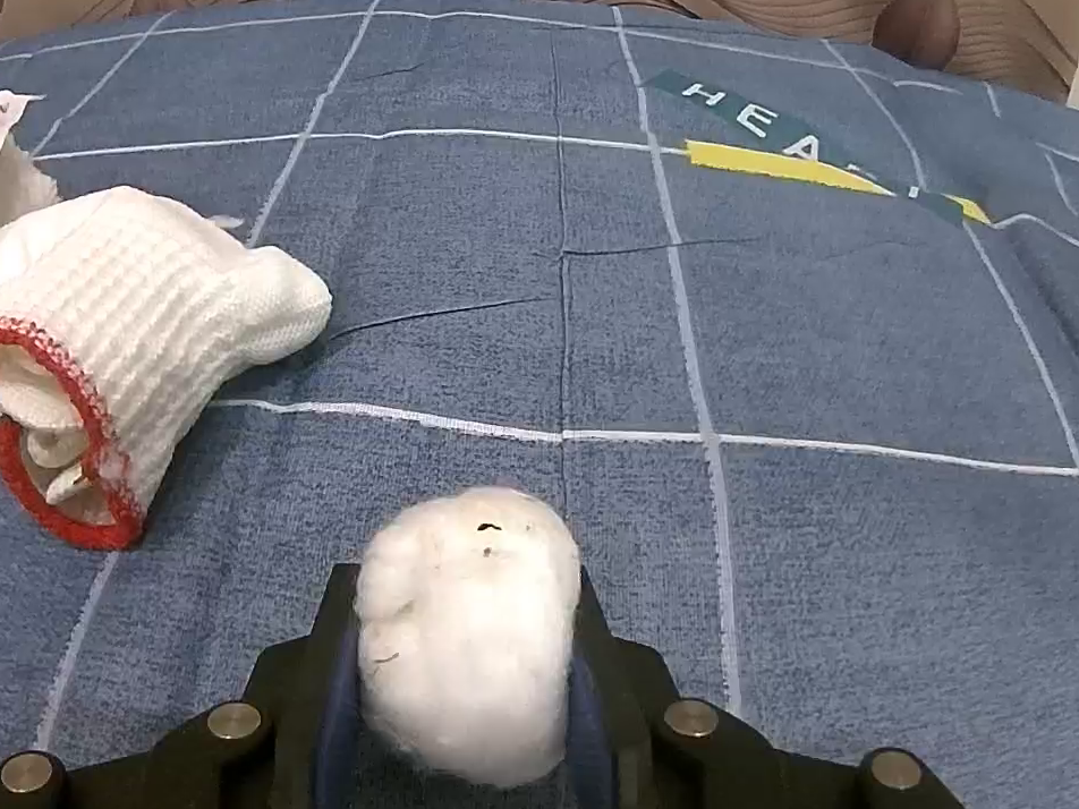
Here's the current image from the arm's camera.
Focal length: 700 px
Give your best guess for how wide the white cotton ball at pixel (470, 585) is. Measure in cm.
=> 3.0 cm
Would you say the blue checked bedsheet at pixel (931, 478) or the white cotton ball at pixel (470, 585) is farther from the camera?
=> the blue checked bedsheet
